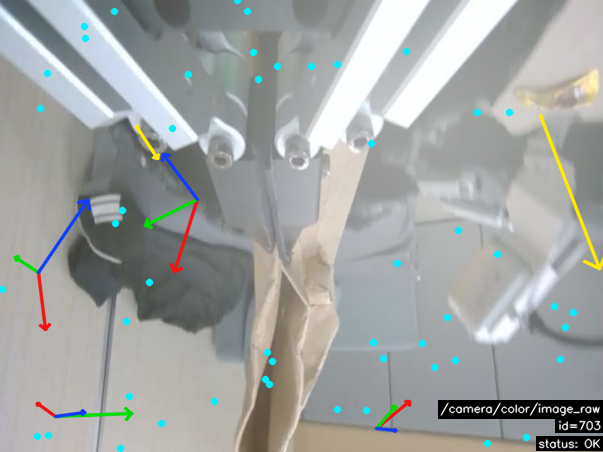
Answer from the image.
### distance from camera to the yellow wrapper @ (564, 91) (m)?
0.783 m

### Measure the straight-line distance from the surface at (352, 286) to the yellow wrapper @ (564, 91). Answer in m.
1.087 m

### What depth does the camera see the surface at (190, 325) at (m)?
1.021 m

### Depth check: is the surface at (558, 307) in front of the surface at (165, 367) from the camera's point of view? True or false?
False

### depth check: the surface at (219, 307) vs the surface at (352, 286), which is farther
The surface at (352, 286)

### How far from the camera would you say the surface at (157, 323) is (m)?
0.968 m

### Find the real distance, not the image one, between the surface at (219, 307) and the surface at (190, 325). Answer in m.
0.101 m

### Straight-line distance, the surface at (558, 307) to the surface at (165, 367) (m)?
1.668 m

